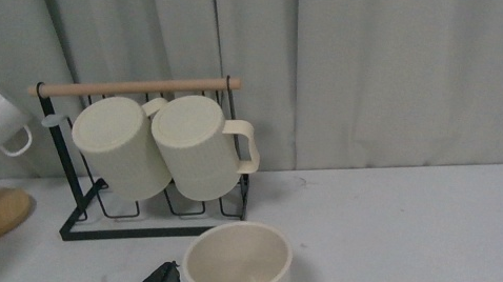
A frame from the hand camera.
With respect to the gripper tips, the lateral displacement of the cup at 238,264 is 69 mm left.
To be level with the cup at 238,264, the gripper must still advance 244 mm.
Aligning the fingers with the cup at 238,264, as seen in the wrist camera, takes a vertical move of 226 mm down.
